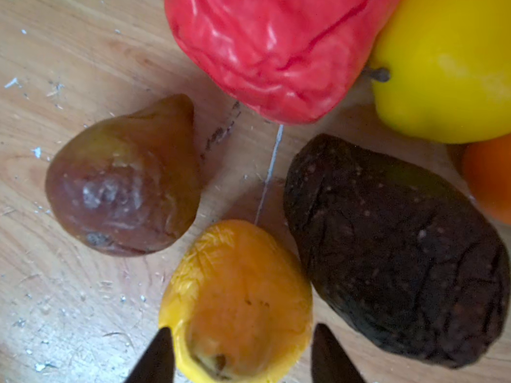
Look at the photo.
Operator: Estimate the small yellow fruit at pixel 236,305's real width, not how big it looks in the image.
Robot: Around 0.050 m.
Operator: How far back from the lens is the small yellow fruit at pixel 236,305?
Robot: Around 0.103 m.
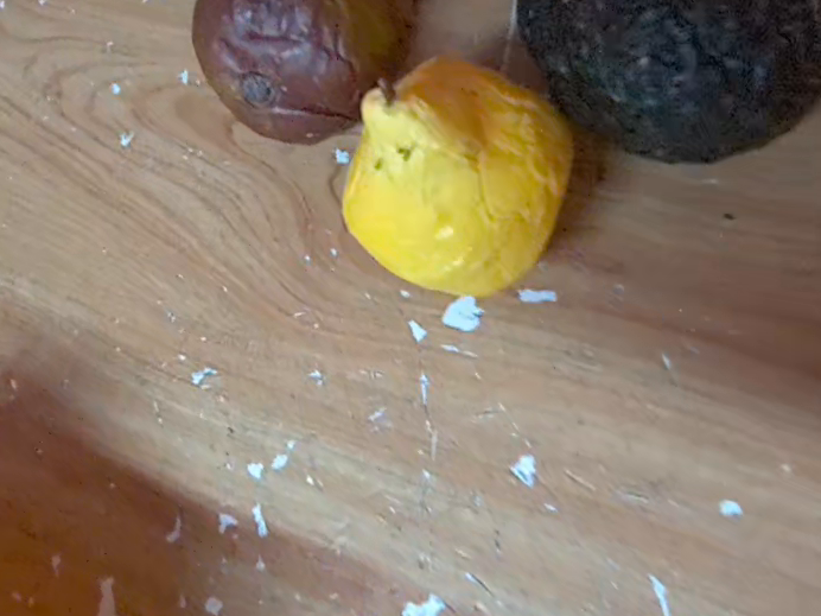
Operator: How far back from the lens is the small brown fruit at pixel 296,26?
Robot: Around 0.199 m.
